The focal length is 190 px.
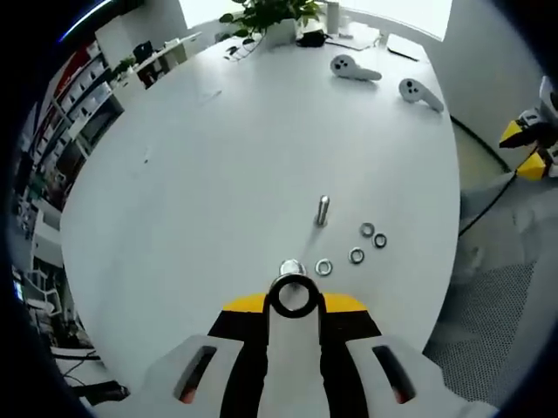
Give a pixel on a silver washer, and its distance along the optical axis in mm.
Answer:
[292,295], 193 mm

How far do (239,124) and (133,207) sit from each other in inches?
10.28

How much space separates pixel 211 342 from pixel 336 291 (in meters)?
0.164

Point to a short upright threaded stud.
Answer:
[290, 267]

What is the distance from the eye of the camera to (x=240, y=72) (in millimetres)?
415

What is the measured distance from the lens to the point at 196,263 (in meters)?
0.214

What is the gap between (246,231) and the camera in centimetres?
22.7

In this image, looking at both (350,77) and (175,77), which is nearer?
(350,77)

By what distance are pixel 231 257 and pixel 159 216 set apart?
0.153 m

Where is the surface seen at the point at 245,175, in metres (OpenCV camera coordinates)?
(-0.066, -0.054, 0.259)

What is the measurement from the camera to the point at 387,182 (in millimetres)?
239

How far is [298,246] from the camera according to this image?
0.215 metres

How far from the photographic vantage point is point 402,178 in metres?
0.240

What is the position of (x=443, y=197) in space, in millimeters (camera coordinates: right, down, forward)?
(246, -25, 223)

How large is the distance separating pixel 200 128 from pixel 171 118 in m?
0.142

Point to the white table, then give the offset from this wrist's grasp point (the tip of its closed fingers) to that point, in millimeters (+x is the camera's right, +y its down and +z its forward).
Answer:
(218, 174), offset (-109, -109, 140)

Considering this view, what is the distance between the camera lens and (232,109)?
331mm

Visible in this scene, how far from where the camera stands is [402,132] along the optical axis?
10.96 inches

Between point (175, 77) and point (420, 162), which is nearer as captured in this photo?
point (420, 162)

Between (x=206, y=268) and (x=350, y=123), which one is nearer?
(x=206, y=268)
